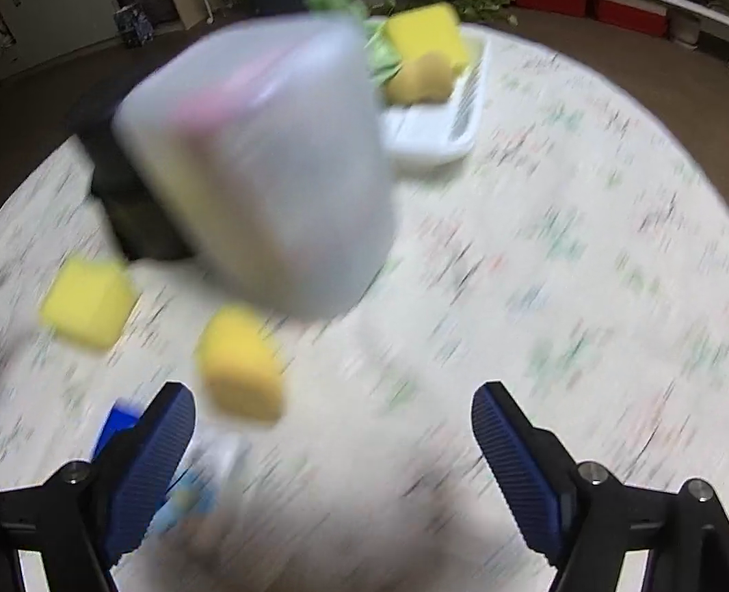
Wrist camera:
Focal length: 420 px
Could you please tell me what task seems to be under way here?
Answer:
A gripper seems to be handling small items on a table.
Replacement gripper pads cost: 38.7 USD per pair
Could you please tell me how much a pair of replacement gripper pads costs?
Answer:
38.7 USD
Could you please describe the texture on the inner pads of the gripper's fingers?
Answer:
Fine parallel ridges
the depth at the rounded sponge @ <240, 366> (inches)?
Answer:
6.6
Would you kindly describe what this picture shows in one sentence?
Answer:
A two-fingered gripper reaches over a round patterned table holding yellow objects, a white basket and a blurry whitish container.
